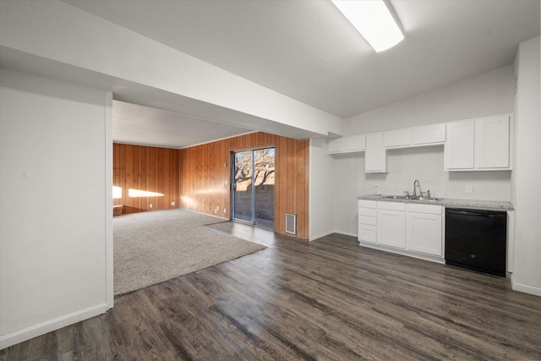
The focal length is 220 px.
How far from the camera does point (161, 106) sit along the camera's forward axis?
2.66 m

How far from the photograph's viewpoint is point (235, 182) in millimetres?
6793

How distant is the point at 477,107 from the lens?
3.35m

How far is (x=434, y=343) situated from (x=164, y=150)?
30.8 feet

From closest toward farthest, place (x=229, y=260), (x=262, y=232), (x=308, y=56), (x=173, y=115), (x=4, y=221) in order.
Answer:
(x=4, y=221) < (x=308, y=56) < (x=229, y=260) < (x=173, y=115) < (x=262, y=232)

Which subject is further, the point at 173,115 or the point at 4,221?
the point at 173,115

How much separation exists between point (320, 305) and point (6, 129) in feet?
10.3

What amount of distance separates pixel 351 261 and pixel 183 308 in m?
2.47

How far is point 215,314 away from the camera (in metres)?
2.15

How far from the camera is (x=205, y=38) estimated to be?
2.12 meters

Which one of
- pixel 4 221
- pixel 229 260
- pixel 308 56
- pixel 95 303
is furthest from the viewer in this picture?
pixel 229 260

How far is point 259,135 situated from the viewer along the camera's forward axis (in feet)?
18.7

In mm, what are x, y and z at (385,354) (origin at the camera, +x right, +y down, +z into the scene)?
(865, 1305, 1646)

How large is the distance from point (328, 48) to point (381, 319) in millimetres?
2843

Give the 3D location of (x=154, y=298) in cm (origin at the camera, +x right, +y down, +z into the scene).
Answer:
(-130, 131, 245)

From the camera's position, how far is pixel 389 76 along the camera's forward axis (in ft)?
10.3

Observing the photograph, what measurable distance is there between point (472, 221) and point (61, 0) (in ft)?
16.3

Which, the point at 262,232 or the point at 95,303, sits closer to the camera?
the point at 95,303

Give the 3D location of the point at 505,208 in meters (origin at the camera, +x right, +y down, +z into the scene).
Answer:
(3.03, 0.36, 2.82)

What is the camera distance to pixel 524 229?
2.58 metres

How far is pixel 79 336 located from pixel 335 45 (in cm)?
368

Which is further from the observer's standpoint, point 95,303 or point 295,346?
point 95,303

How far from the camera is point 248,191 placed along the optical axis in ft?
21.2
